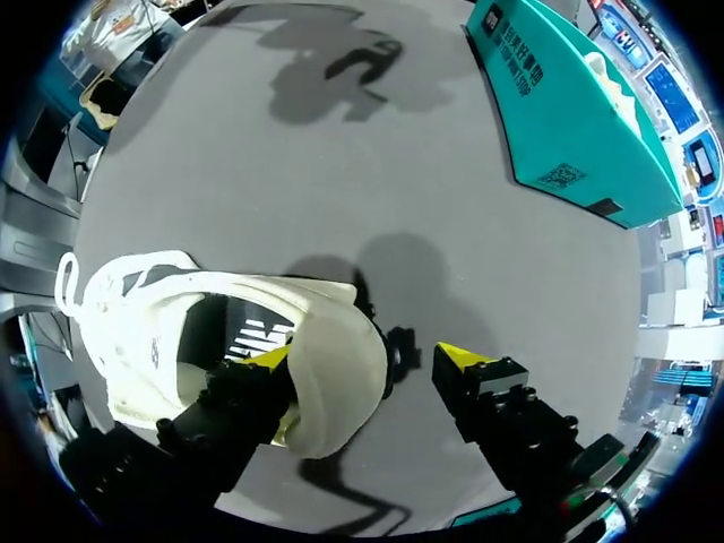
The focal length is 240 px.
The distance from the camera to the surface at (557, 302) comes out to 189 millimetres.
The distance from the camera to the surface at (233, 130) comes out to 193 millimetres.
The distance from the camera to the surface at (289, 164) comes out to 191 millimetres.
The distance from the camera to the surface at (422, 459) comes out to 160 millimetres.
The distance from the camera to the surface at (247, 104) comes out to 198 millimetres.
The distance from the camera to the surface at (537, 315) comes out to 186 millimetres.
